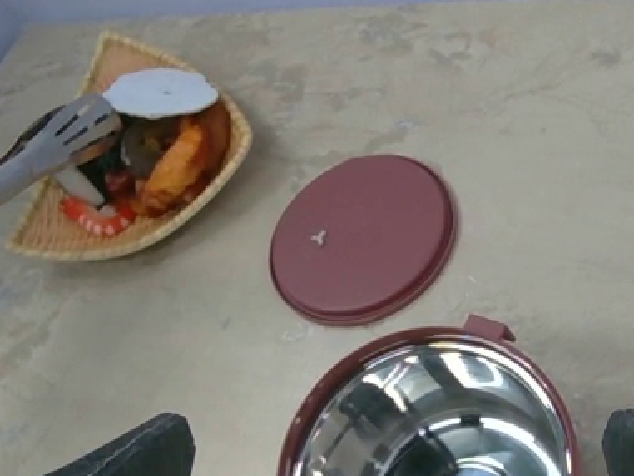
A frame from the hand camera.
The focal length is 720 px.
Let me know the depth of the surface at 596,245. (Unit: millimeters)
The range from the camera to the surface at 596,245 is 471 millimeters.

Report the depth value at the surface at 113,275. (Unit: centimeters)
The distance from the camera to the surface at 113,275 is 66.3 centimeters.

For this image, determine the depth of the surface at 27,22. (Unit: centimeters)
In camera coordinates, the surface at 27,22 has a depth of 98.0 centimeters.

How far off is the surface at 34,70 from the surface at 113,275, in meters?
The 3D distance between the surface at 113,275 and the surface at 34,70 comes to 0.385 meters.

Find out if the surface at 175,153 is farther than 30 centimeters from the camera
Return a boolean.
true

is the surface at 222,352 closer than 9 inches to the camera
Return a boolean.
false

